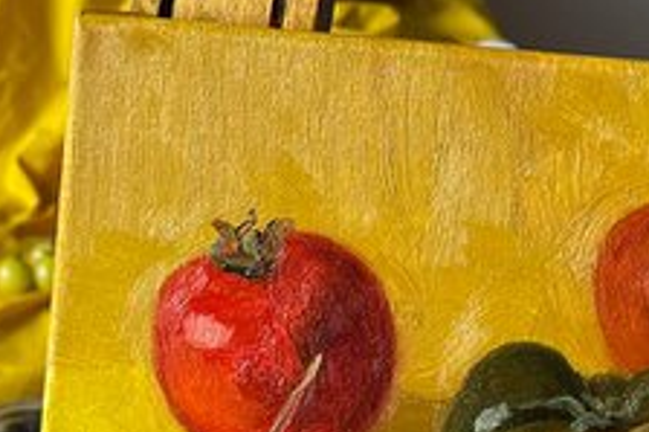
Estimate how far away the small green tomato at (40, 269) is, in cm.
183.3
